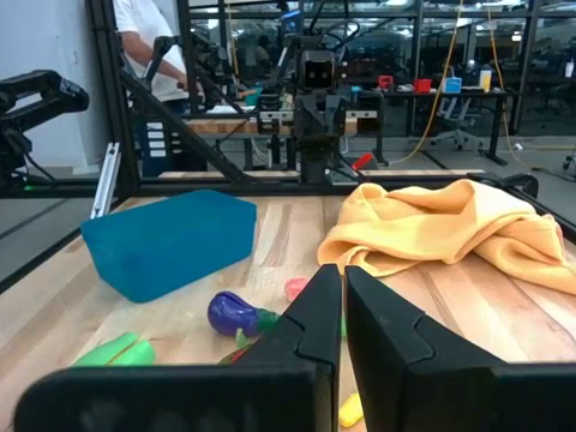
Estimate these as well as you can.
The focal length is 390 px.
How far is the spot at (x=573, y=67) from where the picture was taken (meters)? Tell me briefly.
Answer:
Its depth is about 3.99 m.
What's the camera's distance to the spot at (x=103, y=33) (meters)? Tell me briefly.
Answer:
It's 0.67 m away.
Could you work out the distance between the spot at (x=7, y=211) and the spot at (x=96, y=265) (meters)? Tell me briefly.
Answer:
That's roughly 3.26 m.
At what distance from the camera does the spot at (x=549, y=54) appear (meters)? Tell me briefly.
Answer:
4.05 m from the camera.
does the spot at (x=96, y=265) sit closer to the lens than the spot at (x=78, y=70) does
Write 1 for yes and 0 for no.
Answer:
1
